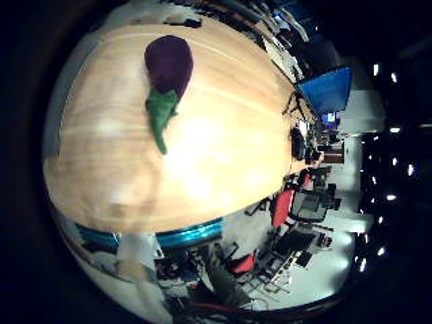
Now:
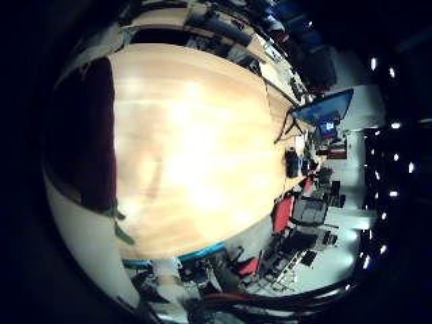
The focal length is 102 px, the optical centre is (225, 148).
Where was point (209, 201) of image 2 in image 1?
[211, 143]
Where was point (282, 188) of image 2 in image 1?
[288, 167]
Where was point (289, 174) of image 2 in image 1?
[295, 153]
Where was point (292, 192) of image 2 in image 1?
[292, 184]
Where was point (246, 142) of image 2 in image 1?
[255, 93]
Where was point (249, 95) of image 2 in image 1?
[256, 59]
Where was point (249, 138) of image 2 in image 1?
[257, 91]
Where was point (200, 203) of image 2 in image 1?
[198, 141]
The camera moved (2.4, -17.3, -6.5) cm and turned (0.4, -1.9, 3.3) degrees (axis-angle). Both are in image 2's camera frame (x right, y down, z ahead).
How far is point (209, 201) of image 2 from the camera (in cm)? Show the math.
Match in image 1: (211, 143)
Lens distortion: too large to triangulate
Estimated depth ≈ 29.3 cm
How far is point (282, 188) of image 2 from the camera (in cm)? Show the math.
Match in image 1: (288, 167)
Lens distortion: too large to triangulate
Estimated depth ≈ 61.7 cm
